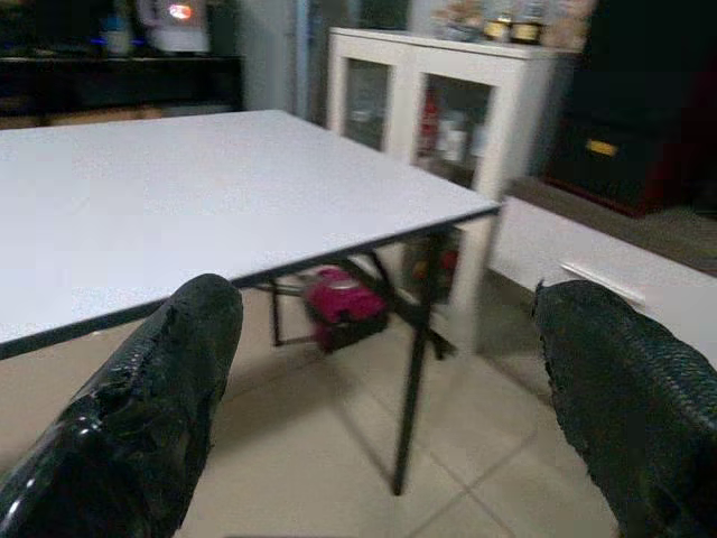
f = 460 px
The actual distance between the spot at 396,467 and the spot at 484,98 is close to 808 millimetres.
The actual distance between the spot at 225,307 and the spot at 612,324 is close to 70 millimetres.
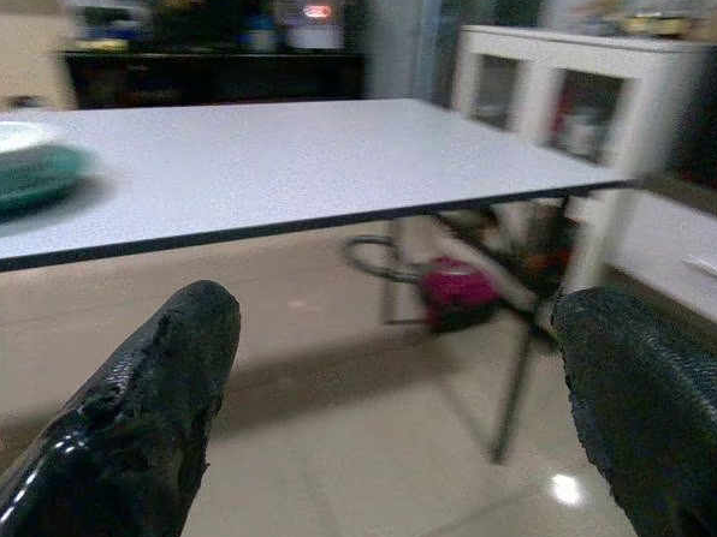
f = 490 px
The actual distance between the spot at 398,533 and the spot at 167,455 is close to 944 millimetres.
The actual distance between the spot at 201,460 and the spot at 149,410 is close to 22 millimetres.
